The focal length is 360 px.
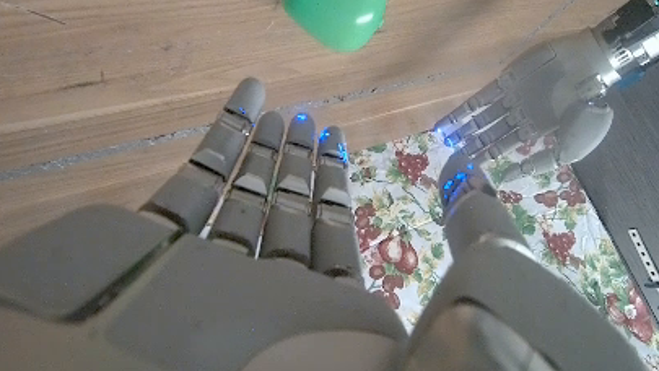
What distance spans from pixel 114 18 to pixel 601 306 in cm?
106.4

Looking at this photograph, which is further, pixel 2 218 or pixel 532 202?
pixel 532 202

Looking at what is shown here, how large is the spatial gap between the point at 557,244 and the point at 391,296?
18.59 inches

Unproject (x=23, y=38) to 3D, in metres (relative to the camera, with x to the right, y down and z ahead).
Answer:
(-0.197, -0.088, 0.238)

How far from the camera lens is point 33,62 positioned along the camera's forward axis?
259mm

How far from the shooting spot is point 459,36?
1.612 feet

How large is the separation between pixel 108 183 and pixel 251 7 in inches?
11.97

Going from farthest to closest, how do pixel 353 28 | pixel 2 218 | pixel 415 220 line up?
pixel 415 220 → pixel 2 218 → pixel 353 28

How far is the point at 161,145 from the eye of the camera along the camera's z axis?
43.5cm

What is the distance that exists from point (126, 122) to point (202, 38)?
0.128 m

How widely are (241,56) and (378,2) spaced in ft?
0.482

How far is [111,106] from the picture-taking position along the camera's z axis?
333mm

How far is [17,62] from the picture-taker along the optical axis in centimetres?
25.3

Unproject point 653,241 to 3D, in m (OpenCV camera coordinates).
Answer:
(1.609, 0.255, 1.769)

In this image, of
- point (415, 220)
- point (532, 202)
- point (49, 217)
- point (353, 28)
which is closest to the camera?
point (353, 28)

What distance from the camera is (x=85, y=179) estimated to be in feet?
1.422

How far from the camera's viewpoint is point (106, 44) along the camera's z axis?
26.8 cm

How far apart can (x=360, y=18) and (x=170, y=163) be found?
334 millimetres

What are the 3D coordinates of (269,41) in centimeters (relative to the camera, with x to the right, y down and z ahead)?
(-5.6, -12.5, 33.7)

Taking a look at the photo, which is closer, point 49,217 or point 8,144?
point 8,144

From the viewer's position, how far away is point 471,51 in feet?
1.797

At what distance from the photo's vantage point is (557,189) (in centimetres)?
93.5

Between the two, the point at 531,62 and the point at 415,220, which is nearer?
the point at 531,62
